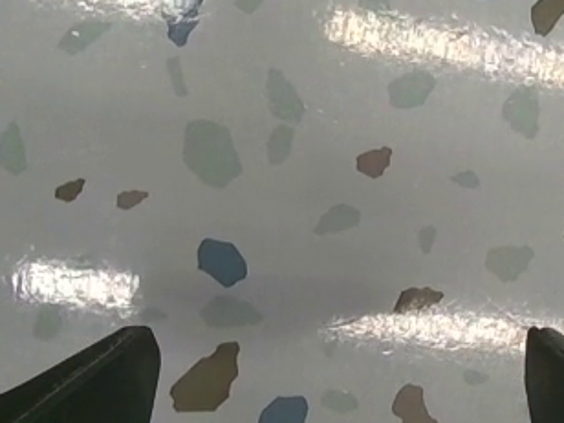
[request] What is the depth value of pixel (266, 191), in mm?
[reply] About 208 mm.
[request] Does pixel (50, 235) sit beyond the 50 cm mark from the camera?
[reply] Nope
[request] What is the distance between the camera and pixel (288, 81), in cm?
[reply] About 20.4 cm.
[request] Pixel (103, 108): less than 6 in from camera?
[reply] Nope
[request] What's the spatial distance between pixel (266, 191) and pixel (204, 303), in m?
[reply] roughly 0.037 m
